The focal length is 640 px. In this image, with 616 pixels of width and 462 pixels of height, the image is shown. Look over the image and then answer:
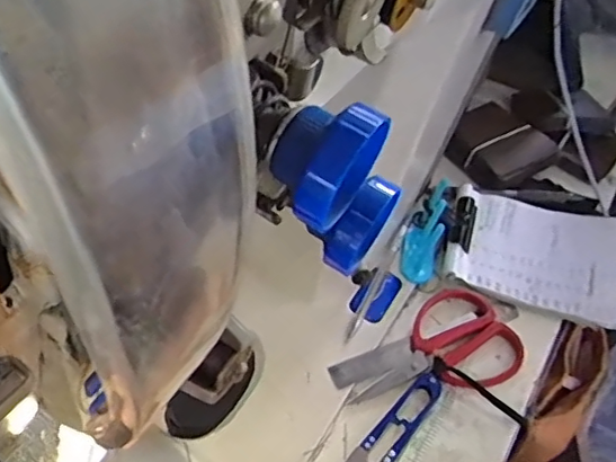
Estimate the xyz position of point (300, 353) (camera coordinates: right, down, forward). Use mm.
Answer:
(-6, 96, 504)

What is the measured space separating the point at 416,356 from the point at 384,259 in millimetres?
100

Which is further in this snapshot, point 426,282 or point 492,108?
point 492,108

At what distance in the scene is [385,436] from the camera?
18.39 inches

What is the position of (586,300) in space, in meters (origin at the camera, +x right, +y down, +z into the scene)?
(0.235, 0.059, 0.554)

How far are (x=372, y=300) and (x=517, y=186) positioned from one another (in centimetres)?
20.7

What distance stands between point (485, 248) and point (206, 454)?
12.13 inches

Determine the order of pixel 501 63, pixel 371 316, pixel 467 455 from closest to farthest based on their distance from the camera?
pixel 467 455
pixel 371 316
pixel 501 63

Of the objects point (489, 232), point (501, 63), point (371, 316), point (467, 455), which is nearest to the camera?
point (467, 455)

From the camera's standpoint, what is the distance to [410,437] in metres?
0.471

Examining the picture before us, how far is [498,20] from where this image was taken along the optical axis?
0.370 metres

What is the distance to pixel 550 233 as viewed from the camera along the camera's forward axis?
0.611 m

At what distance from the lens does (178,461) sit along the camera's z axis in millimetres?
427

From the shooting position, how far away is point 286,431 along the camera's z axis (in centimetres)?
46.1

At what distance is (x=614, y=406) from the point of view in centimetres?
71.3

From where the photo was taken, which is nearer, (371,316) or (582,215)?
(371,316)

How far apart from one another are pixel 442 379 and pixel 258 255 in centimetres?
17.5

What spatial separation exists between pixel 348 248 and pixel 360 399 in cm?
37.6

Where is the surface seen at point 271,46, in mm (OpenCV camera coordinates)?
(-6, -32, 110)

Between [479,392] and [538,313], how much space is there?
105mm

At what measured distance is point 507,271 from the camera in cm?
57.2

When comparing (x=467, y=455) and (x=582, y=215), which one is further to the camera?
(x=582, y=215)

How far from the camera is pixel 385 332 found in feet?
1.746
